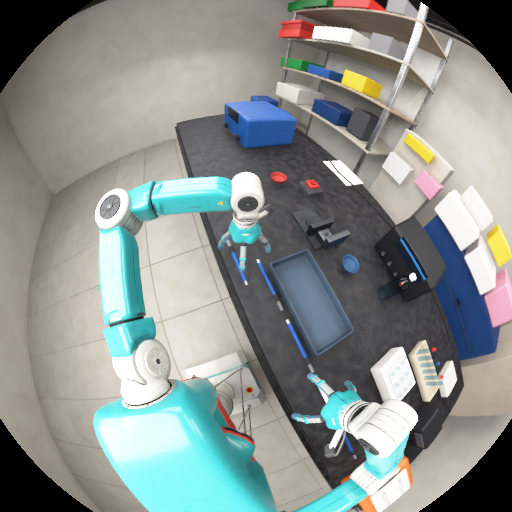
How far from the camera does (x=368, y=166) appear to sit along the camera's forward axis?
1.936m

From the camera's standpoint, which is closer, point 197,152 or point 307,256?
point 307,256

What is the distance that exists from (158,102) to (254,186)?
329.0 centimetres

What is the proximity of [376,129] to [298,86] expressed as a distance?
4.806 feet

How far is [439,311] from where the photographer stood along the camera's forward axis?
67.5cm

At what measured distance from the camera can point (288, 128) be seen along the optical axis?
3.520 ft

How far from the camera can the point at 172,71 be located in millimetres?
1560

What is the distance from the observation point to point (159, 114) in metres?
2.135

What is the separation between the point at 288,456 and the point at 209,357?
44.92 inches

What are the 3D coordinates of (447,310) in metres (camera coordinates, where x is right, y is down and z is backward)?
(1.470, 0.418, -0.797)

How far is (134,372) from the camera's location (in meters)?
0.210

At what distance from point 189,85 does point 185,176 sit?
175.3 cm

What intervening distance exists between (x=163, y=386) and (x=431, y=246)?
3.856ft

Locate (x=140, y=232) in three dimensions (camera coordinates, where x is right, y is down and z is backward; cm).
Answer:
(-124.3, -25.3, -168.5)

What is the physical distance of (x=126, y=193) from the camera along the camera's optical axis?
292mm

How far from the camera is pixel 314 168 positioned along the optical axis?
1100 mm

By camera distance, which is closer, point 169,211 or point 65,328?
point 169,211

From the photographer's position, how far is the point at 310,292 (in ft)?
2.229

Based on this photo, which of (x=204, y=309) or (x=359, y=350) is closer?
(x=359, y=350)

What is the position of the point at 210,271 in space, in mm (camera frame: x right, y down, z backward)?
(-399, 136, -1563)

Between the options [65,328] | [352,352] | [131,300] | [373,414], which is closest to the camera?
[373,414]

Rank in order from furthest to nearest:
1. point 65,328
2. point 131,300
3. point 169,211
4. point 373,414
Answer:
point 65,328
point 169,211
point 131,300
point 373,414

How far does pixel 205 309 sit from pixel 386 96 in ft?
9.880
